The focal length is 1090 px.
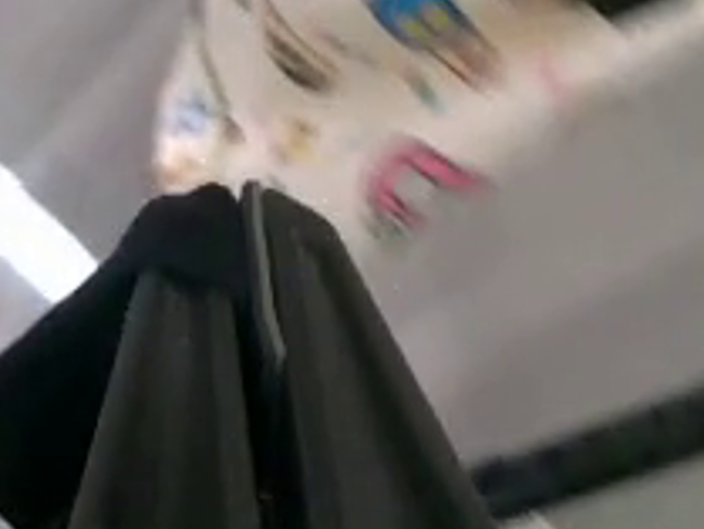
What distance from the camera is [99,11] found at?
1.001 m

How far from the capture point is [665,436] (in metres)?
0.610

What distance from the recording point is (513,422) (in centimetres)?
109.4

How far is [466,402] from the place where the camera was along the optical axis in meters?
1.107

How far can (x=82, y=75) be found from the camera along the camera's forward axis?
3.433ft

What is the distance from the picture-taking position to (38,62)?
41.35 inches

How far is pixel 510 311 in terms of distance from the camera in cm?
103.5
